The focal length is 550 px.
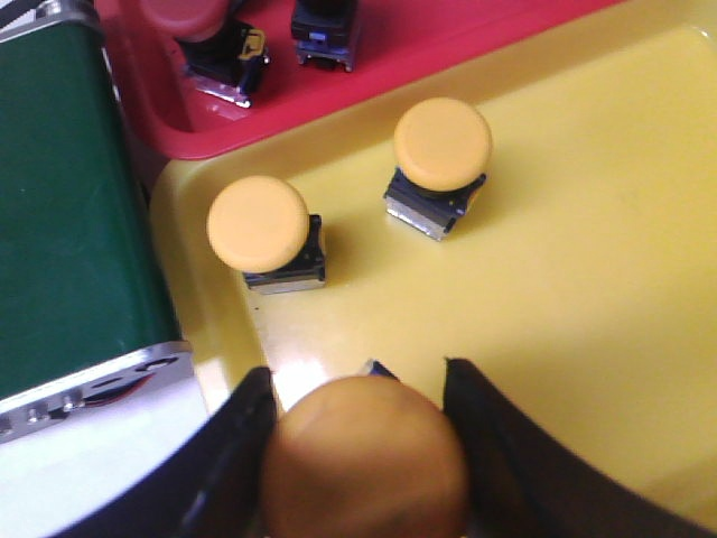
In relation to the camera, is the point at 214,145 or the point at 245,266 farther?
the point at 214,145

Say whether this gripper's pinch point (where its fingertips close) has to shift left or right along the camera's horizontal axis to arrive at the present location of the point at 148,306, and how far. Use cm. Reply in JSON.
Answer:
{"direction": "left", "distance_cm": 8.0}

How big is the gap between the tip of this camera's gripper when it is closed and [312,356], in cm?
15.1

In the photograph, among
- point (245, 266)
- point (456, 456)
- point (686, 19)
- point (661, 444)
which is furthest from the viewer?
point (686, 19)

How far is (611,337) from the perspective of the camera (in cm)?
26.1

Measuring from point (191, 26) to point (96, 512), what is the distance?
8.10 inches

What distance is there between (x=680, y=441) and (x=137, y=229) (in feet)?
0.825

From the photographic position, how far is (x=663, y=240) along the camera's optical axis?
0.272 metres

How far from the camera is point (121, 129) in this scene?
0.775 ft

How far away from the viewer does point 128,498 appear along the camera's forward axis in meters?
0.070

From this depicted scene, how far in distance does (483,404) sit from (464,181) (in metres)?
0.128

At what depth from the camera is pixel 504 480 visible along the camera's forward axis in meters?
0.074

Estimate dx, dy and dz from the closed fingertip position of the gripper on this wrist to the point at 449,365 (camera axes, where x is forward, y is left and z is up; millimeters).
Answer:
(-5, -16, 10)

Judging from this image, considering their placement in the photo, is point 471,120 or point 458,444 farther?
point 471,120

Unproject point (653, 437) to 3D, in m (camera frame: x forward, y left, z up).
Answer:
(0.250, -0.134, -0.081)

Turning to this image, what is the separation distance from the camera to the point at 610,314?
0.867 ft

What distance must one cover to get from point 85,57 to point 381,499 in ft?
0.744

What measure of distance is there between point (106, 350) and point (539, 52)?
0.796ft

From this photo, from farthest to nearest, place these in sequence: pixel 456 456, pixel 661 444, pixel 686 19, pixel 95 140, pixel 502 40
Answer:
pixel 686 19
pixel 502 40
pixel 661 444
pixel 95 140
pixel 456 456

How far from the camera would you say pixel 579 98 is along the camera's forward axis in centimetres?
29.4

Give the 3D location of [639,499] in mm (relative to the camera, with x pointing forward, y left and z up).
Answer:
(66, -34, -29)

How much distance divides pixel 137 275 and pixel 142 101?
0.335 feet

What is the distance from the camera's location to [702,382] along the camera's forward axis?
25.5cm

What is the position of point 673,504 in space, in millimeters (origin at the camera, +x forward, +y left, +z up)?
(242, -139, -108)

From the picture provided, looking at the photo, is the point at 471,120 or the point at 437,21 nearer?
the point at 471,120

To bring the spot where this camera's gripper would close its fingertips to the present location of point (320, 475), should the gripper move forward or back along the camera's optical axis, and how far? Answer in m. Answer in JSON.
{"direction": "back", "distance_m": 0.027}

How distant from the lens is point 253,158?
27.0cm
